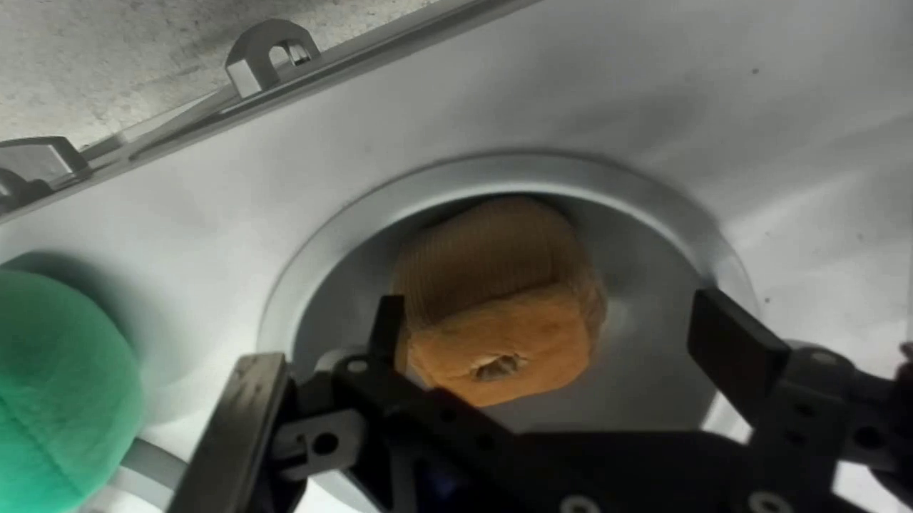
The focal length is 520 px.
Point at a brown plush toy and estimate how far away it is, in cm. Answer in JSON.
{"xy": [496, 280], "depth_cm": 14.1}
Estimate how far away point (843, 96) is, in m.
0.13
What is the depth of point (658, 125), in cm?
13.4
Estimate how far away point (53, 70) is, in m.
0.58
